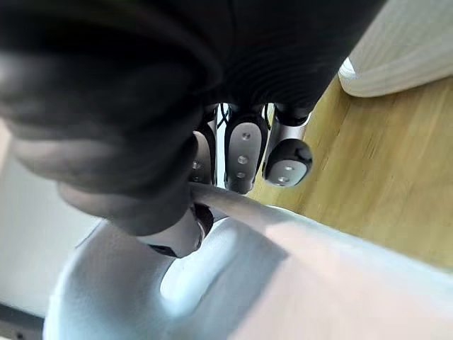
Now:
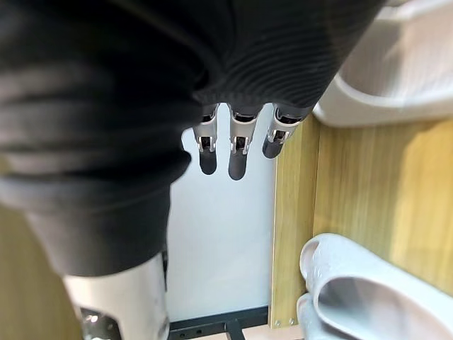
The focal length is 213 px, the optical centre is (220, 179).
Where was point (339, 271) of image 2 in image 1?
out of view
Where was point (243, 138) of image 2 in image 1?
moved
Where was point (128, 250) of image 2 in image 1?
on the gripper
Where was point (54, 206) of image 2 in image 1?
moved
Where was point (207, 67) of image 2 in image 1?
on the gripper
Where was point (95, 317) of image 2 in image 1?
moved
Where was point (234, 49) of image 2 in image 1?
on the gripper
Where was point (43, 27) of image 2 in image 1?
on the gripper
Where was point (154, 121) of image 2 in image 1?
on the gripper
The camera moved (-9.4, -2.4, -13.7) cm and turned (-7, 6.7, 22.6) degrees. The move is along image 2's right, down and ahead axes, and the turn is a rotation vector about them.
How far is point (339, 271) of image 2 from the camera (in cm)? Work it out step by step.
Same point in image 1: out of view, so can't triangulate
Depth by eye: about 26.3 cm
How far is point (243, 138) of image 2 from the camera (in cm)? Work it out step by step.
Same point in image 1: it moved, so can't triangulate
Depth by eye: about 14.3 cm
